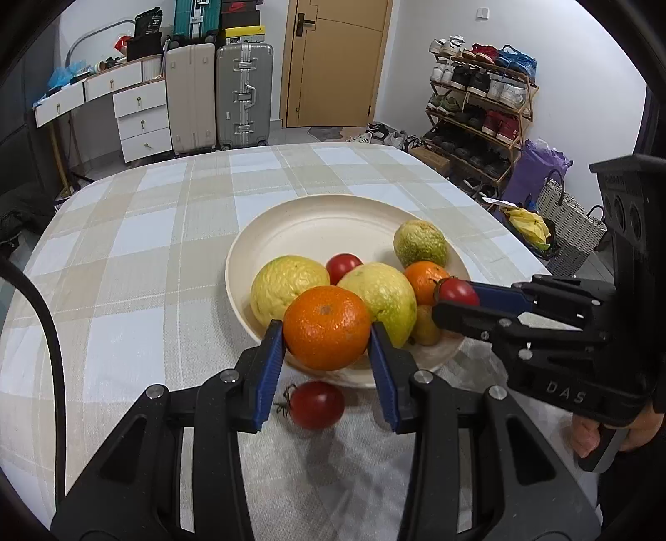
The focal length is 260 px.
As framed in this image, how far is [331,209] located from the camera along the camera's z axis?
0.260 m

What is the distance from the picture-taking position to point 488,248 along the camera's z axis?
0.276 m

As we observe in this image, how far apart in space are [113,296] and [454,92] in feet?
6.347

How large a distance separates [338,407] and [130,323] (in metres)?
0.163

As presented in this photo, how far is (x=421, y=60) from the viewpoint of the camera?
155.8 centimetres

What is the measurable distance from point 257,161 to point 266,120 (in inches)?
51.90

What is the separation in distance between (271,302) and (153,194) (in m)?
0.275

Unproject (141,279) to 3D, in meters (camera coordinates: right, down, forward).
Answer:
(-0.163, 0.016, 0.184)

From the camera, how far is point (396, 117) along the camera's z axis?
81.46 inches

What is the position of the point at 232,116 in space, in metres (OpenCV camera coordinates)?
(-0.573, -0.882, 1.310)

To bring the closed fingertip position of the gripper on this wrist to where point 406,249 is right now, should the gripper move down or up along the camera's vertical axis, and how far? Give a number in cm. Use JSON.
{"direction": "up", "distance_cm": 4.4}

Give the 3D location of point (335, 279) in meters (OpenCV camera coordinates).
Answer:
(0.006, 0.012, 0.177)

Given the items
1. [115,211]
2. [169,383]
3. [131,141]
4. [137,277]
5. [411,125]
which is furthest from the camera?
[411,125]

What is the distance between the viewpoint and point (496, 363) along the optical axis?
162 mm

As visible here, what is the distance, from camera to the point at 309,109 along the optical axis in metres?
1.985

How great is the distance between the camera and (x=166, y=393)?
63 mm

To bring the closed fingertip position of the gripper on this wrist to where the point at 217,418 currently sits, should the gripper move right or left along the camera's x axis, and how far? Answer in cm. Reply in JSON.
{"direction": "left", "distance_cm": 3.0}

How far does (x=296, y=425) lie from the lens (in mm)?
125

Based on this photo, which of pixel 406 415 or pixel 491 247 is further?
pixel 491 247

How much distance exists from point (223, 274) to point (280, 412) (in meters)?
0.121

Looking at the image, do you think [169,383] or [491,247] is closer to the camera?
[169,383]

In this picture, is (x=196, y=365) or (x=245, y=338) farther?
(x=245, y=338)

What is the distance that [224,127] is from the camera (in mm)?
1347

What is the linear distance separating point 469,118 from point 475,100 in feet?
0.575

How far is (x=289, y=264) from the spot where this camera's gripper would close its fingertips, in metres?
0.043

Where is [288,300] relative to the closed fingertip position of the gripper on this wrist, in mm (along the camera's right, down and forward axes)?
(-20, -14, 6)

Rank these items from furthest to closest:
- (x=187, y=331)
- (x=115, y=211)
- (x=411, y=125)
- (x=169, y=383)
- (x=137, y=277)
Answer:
1. (x=411, y=125)
2. (x=115, y=211)
3. (x=137, y=277)
4. (x=187, y=331)
5. (x=169, y=383)
